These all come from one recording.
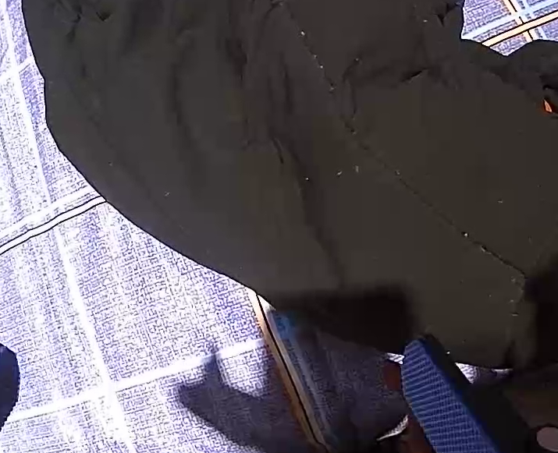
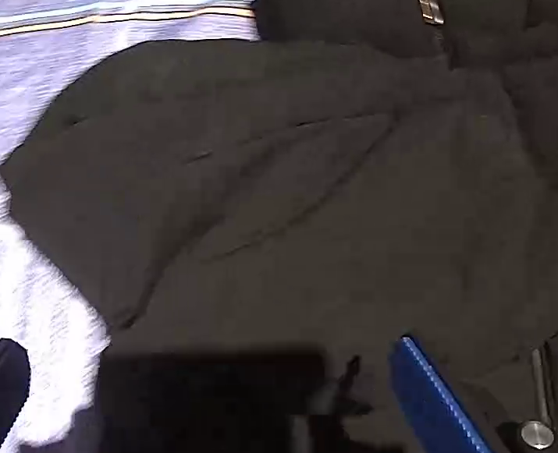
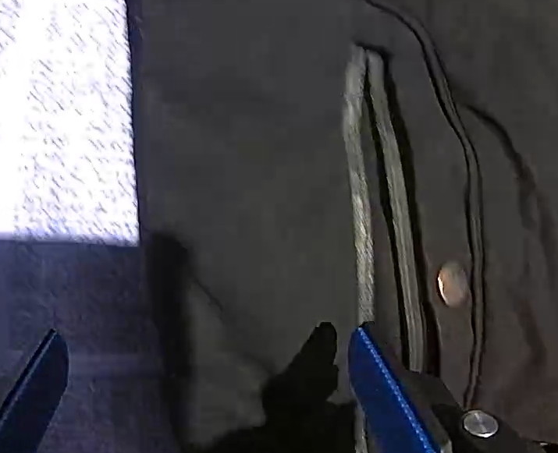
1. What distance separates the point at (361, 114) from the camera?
The point at (361, 114) sits about 5.9 inches away.
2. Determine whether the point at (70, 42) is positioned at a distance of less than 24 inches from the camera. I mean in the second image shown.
Yes
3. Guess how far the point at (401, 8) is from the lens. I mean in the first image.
Estimated at 13.6 inches.
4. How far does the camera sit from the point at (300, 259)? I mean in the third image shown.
The camera is 5.5 inches from the point at (300, 259).
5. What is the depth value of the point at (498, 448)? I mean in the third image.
The camera is 3.0 inches from the point at (498, 448).
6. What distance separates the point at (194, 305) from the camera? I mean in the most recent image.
The point at (194, 305) sits about 5.1 inches away.
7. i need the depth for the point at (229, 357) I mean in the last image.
The point at (229, 357) sits about 5.2 inches away.
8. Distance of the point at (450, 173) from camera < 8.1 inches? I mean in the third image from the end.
No
